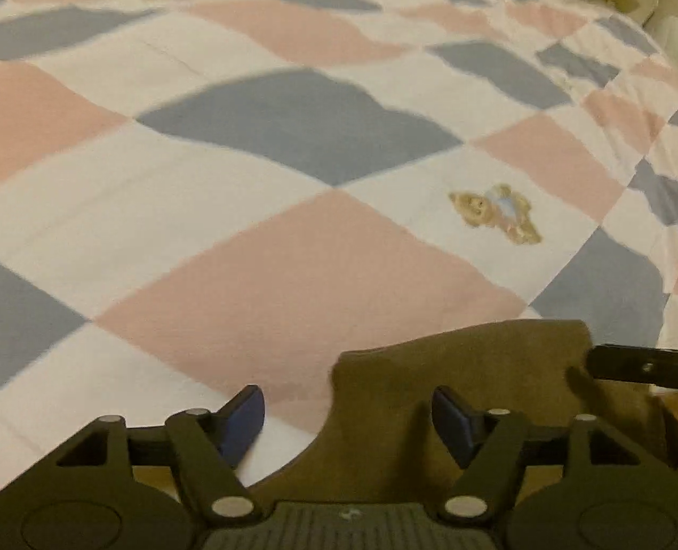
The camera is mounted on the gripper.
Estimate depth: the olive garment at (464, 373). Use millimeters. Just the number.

168

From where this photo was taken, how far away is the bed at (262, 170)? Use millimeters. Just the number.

209

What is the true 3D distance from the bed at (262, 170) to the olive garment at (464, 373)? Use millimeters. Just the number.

146

